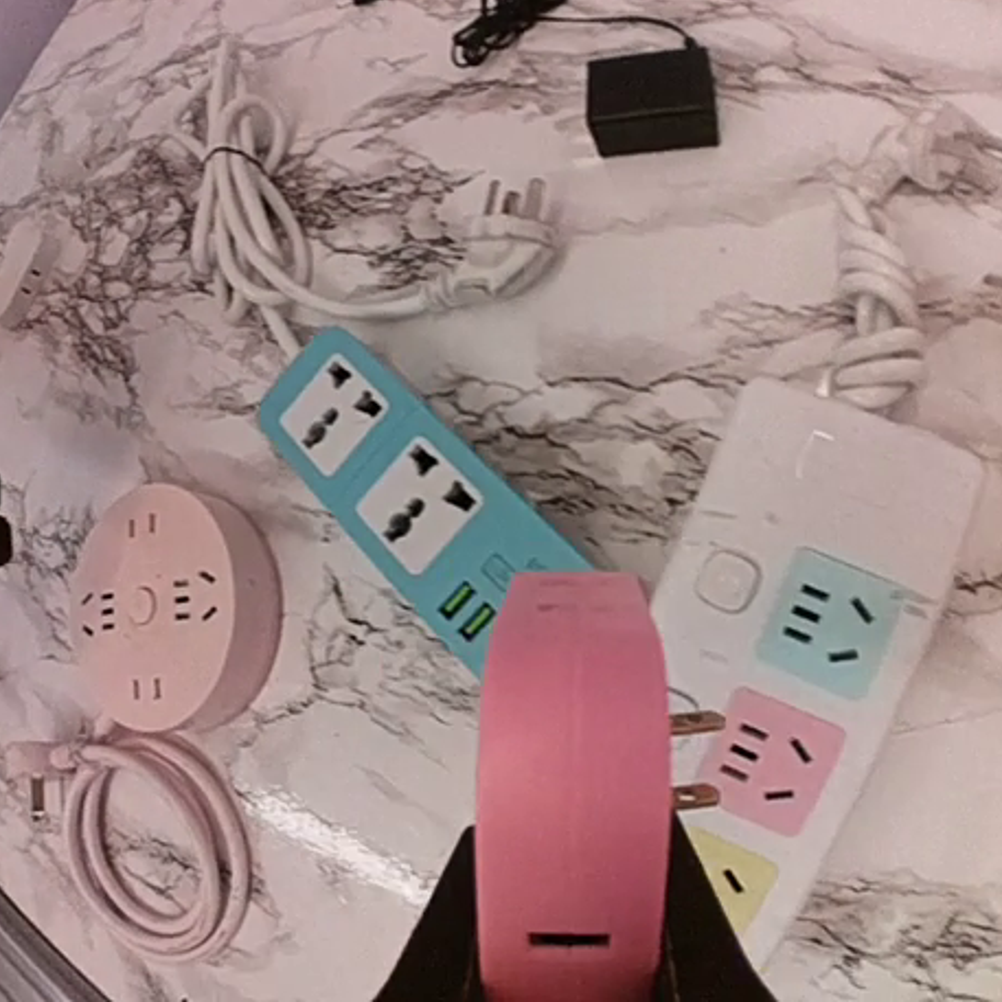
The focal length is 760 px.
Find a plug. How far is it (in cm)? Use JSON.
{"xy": [511, 251], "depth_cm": 26.1}
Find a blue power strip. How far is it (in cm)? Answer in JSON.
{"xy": [419, 503], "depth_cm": 24.0}
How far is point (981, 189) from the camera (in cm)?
23.7
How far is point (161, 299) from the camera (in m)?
0.35
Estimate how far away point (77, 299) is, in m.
0.38
